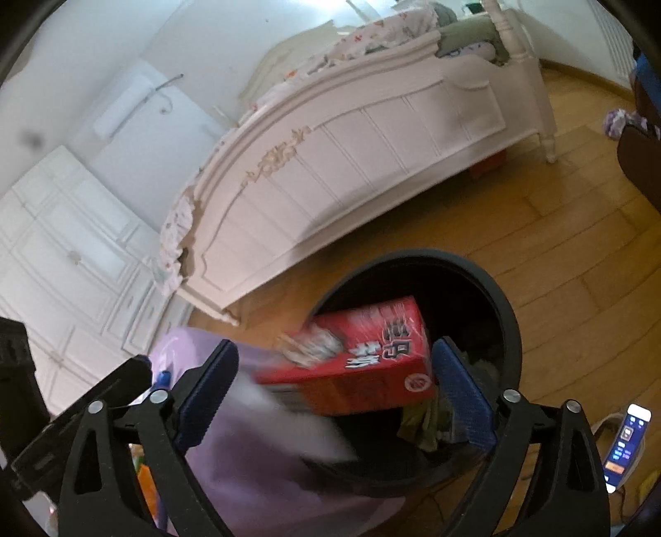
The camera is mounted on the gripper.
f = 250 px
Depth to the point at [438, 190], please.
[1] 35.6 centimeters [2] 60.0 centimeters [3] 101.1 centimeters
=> 3
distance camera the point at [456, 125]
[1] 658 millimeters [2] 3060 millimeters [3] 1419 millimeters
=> 1
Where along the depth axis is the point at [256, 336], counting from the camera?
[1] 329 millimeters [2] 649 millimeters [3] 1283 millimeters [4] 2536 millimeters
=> 3
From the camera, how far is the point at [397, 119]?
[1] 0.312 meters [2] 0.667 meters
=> 2
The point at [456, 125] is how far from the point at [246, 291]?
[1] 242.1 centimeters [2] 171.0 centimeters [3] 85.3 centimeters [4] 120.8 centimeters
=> 4
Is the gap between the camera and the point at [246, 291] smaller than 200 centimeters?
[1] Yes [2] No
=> 1
